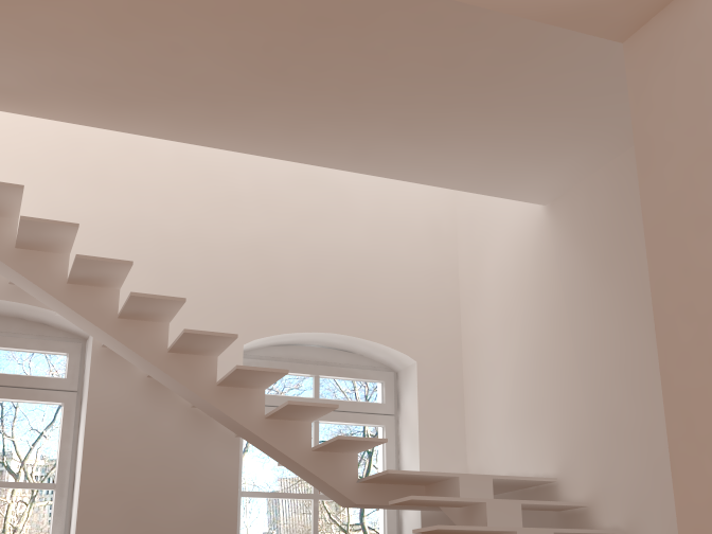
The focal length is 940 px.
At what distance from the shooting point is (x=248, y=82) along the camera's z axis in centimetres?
473

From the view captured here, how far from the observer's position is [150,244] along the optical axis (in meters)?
6.36

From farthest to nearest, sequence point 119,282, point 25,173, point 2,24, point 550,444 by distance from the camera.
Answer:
1. point 25,173
2. point 550,444
3. point 119,282
4. point 2,24

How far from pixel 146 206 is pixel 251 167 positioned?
2.76ft

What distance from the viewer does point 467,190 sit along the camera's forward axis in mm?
5950

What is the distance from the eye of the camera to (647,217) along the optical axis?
343 centimetres

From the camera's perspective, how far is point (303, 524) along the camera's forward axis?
8.27 metres

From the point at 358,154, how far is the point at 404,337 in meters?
1.85

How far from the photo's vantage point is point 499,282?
21.7 feet

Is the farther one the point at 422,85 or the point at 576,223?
the point at 576,223

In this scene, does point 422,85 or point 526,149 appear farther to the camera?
point 526,149

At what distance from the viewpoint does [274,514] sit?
8211 mm

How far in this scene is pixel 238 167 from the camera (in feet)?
22.3

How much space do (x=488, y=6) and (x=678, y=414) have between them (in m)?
1.61

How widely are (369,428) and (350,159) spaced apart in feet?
12.8

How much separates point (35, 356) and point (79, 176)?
7.31 ft

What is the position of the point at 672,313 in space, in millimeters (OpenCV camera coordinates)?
(1092, 159, 3237)

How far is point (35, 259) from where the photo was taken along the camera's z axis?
17.6 ft

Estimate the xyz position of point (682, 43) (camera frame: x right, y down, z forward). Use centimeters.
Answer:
(117, -80, 337)

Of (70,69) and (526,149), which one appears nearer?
(70,69)

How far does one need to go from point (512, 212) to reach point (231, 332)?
2.12 metres

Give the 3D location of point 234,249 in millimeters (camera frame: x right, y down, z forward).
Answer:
(-849, -122, 6581)

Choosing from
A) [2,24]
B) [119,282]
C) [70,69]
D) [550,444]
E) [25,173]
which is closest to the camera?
[2,24]
